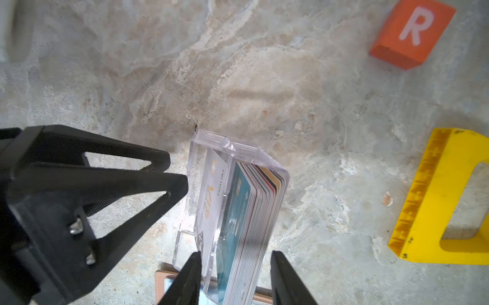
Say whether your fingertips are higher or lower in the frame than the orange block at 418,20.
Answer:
Lower.
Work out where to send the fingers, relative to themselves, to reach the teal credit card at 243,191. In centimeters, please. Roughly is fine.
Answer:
Right: 1cm / up: 3cm / forward: 2cm.
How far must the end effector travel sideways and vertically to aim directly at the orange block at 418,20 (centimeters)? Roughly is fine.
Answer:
Right: 11cm / up: 11cm.
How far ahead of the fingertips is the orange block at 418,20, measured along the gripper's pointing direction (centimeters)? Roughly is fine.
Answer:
Approx. 7cm.
